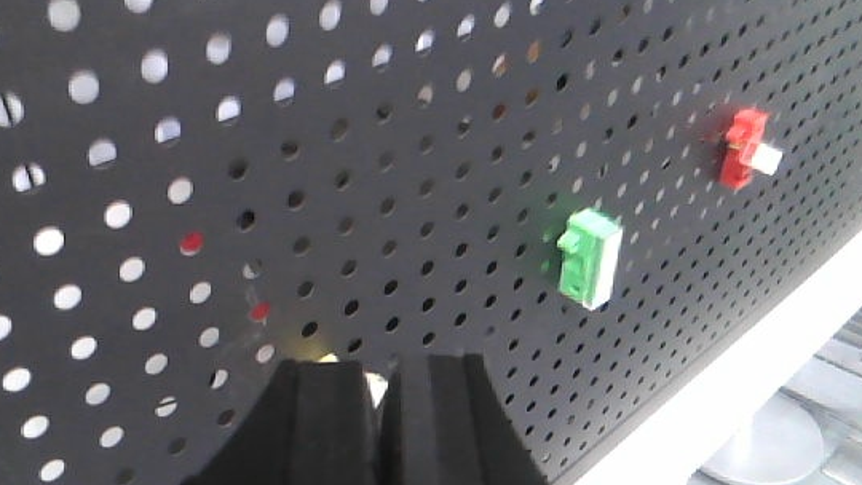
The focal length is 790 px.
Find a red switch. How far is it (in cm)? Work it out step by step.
Position in the image: (746, 157)
Opposite edges: (748, 183), (759, 111)
Span in pixels = √((759 − 748)² + (183 − 111)²) = 73 px
Physical span ≈ 3.7 cm
Distance from the camera = focal length × physical span / span in pixels = 790 × 3.7 / 73 = 40.0 cm
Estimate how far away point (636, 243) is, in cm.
35.6
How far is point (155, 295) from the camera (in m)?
0.205
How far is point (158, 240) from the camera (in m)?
0.199
